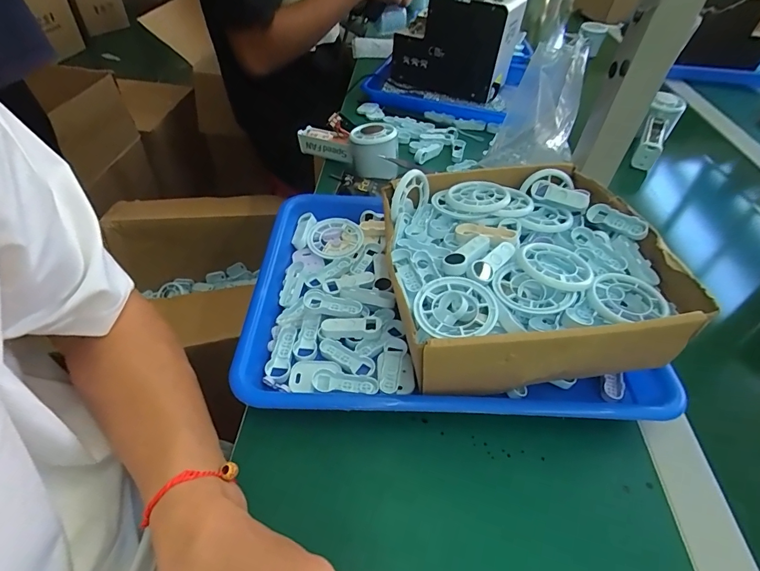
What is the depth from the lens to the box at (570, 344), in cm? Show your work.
Opposite edges: (395, 299), (715, 301)
Real size across the line of sight ≈ 26.9 cm
Size in pixels = √((715 - 395)² + (301 - 299)²) = 320 px
Focal length ≈ 410 px
Depth = focal length · real size / size in pixels = 410 · 26.9 / 320 = 34.5 cm
